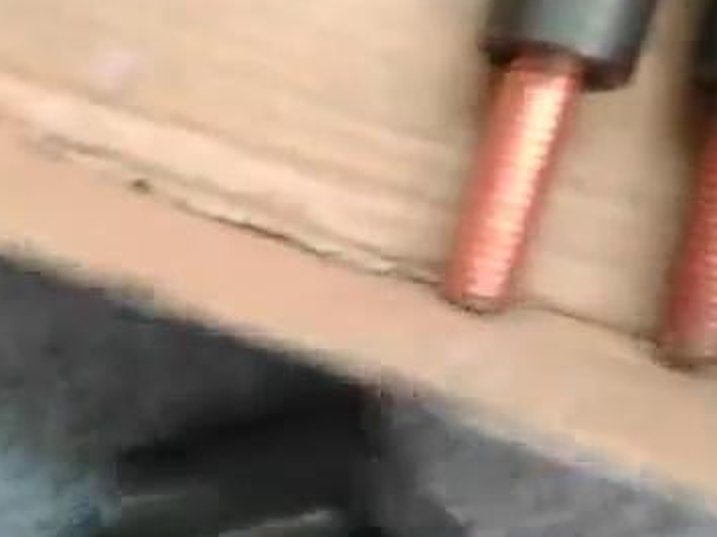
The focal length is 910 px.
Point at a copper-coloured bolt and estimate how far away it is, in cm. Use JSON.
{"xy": [539, 90], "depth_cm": 10.8}
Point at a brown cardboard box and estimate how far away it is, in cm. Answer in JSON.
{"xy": [191, 92], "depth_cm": 11.8}
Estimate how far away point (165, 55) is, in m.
0.118
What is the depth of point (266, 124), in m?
0.118
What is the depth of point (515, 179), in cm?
10.9
